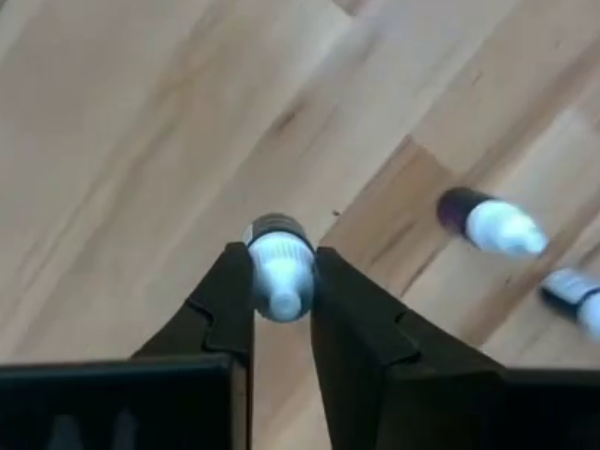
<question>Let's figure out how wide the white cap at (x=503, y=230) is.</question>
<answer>1.6 centimeters</answer>
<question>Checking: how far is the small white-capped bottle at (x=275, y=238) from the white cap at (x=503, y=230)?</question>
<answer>8.7 centimeters</answer>
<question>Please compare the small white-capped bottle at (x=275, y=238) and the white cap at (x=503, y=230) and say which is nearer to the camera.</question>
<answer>The small white-capped bottle</answer>
